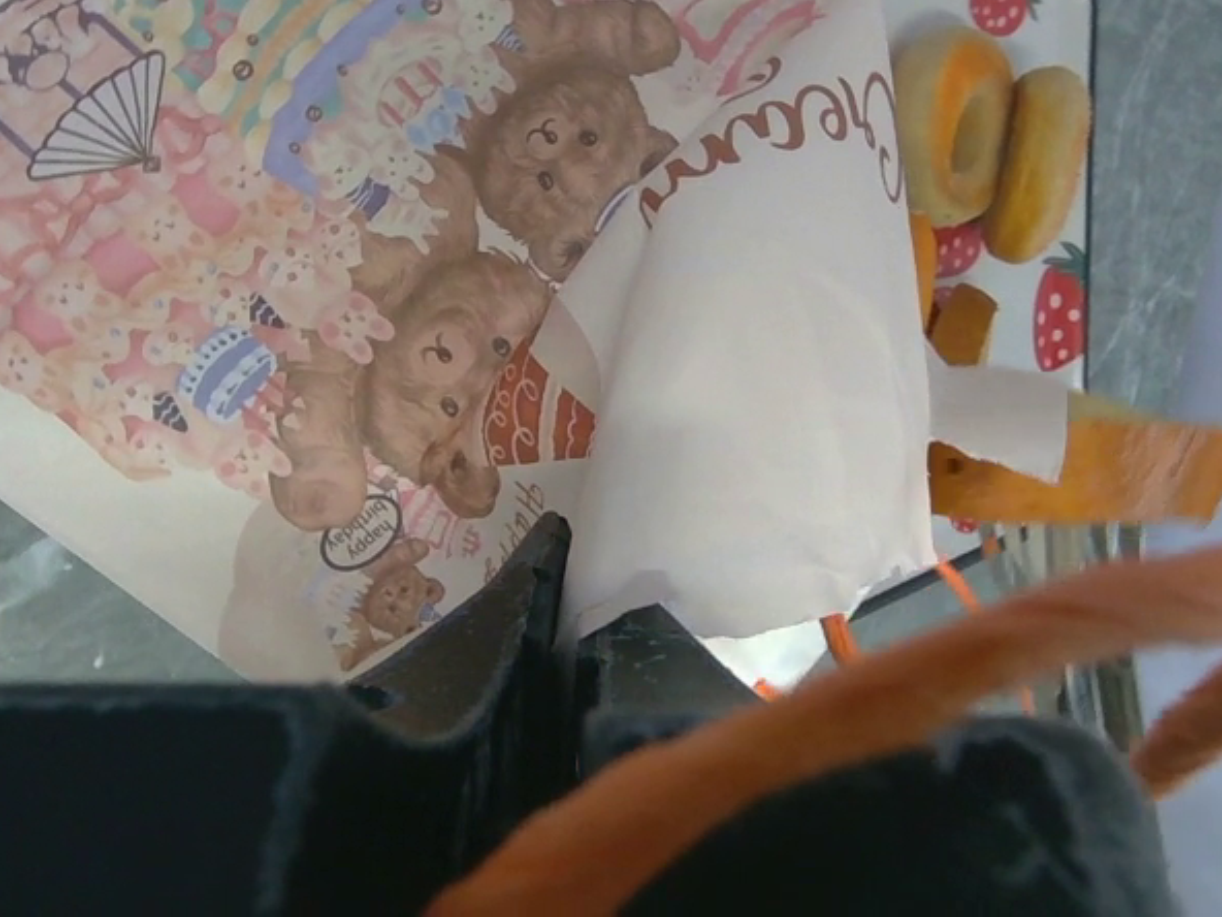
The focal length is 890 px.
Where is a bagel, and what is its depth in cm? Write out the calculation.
Location: (954, 69)
Endpoints: (951, 28), (960, 221)
Span in the image = √((960 − 951)² + (221 − 28)²) = 193 px
Actual span ≈ 9.3 cm
Distance from the camera = focal length × actual span / span in the image = 890 × 9.3 / 193 = 42.9 cm
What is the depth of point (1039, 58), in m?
0.514
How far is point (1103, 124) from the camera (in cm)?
56.6
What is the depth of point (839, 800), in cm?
3.2
